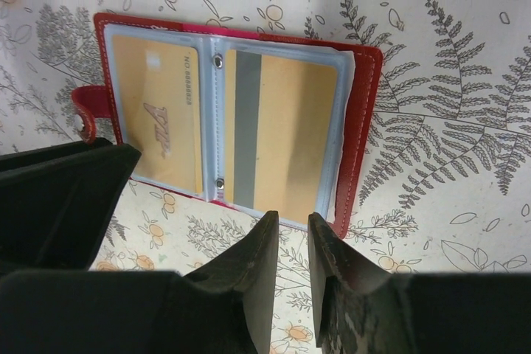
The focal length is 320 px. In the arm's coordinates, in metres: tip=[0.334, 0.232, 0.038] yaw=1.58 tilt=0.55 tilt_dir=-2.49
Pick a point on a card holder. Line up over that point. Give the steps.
Card holder: pixel (242, 122)
Spot straight below the gripper: (307, 197)
Gap right in the image ≈ -0.035 m
Gap up in the image ≈ 0.038 m
Image right, in the arm's axes = (cos(yaw), sin(yaw)) = (cos(1.58), sin(1.58)) = (-0.009, 1.000)
Image up, in the arm's axes = (-sin(yaw), cos(yaw)) = (-1.000, -0.009)
Move = gap right × image right + gap up × image up = -0.035 × (-0.009, 1.000) + 0.038 × (-1.000, -0.009) = (-0.038, -0.035) m
Target = tip + move = (0.334, 0.232) + (-0.038, -0.035) = (0.296, 0.197) m
Length of the move = √((-0.038)² + (-0.035)²) = 0.052 m
Already lined up (within 0.02 m)? 0.052 ≥ 0.02, so no
